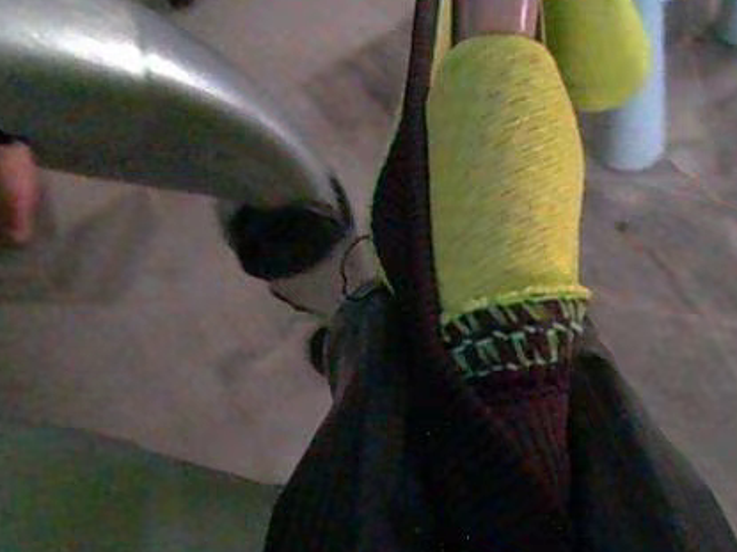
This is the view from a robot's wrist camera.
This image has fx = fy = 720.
What is the depth value of point <469, 453>? A rough figure will do. Tell me briefly.
Roughly 6 centimeters.
How far from point <636, 455> is point <237, 398>? A rough figure will do. Tell me briefly.
It comes to 91 centimeters.
Compute the depth of point <453, 393> in camera coordinates. A rough figure will do. Tell me briefly.
About 6 centimeters from the camera.
I need the depth offset of point <237, 398> relative to point <412, 261>, please. A rough figure will do. Tell me briefly.
About 87 centimeters further away.
is the camera less than 10 centimeters away from point <503, 508>
yep
In this picture, how far from the camera is point <636, 455>? A rough figure will do. Tell me briefly.
Around 6 centimeters.
what is distance between point <412, 261> and point <469, 453>
A rough figure will do. Tell me briefly.
I get 2 centimeters.
